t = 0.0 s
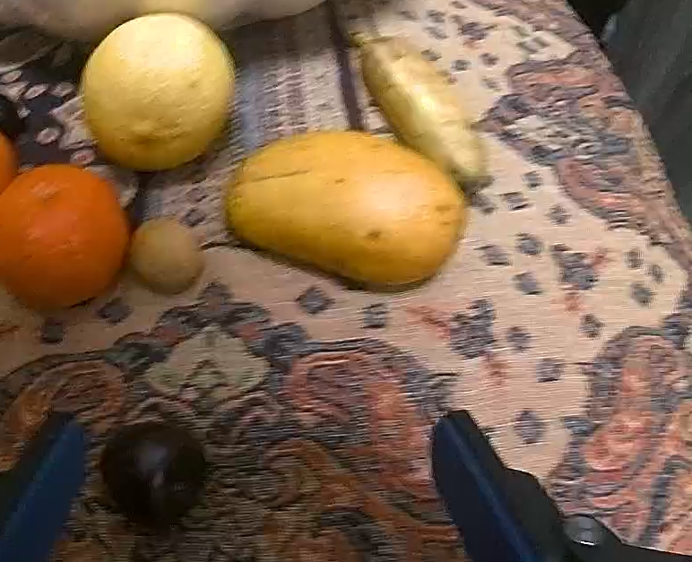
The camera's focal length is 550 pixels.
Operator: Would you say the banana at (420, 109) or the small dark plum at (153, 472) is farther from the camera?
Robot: the banana
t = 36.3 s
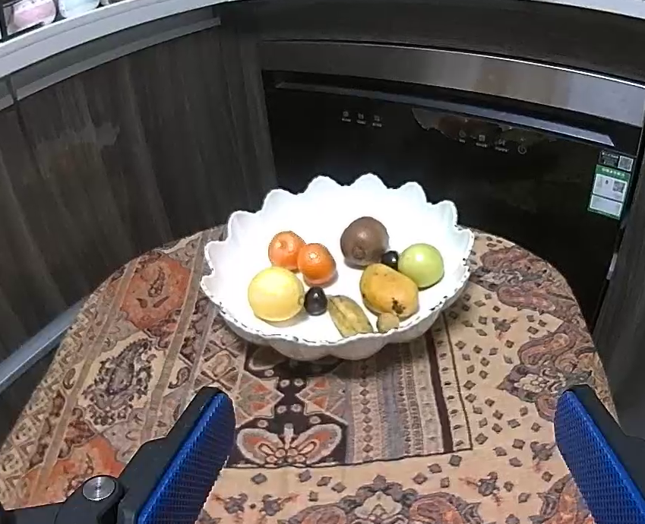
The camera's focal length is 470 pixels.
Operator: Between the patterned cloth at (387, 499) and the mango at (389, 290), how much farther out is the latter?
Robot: about 134 millimetres
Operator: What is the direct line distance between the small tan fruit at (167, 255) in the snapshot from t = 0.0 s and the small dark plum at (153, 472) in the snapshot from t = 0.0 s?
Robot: about 67 millimetres
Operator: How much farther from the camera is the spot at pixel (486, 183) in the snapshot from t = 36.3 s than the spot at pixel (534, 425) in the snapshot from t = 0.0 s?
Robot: 435 millimetres
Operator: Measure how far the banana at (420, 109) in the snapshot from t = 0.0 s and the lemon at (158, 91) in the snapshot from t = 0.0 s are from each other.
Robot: about 97 millimetres
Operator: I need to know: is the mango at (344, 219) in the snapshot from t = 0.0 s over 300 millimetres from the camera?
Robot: nope
